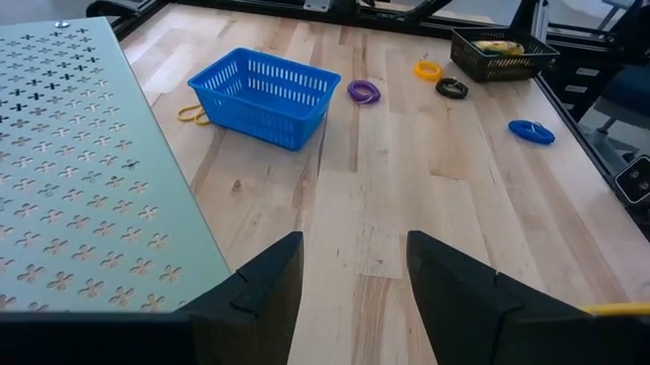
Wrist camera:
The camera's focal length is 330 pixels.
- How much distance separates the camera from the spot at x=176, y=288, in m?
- about 0.111 m
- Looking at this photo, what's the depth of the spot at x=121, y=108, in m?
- about 0.174 m
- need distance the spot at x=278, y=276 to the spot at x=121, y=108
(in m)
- about 0.155 m
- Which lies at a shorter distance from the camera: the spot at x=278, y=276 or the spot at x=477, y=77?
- the spot at x=278, y=276
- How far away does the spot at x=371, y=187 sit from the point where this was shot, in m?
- about 0.362 m
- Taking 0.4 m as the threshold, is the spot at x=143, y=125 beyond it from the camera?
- no
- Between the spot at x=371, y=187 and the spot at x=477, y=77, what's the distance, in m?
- about 0.331 m
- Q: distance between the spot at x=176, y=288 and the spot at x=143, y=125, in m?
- about 0.097 m
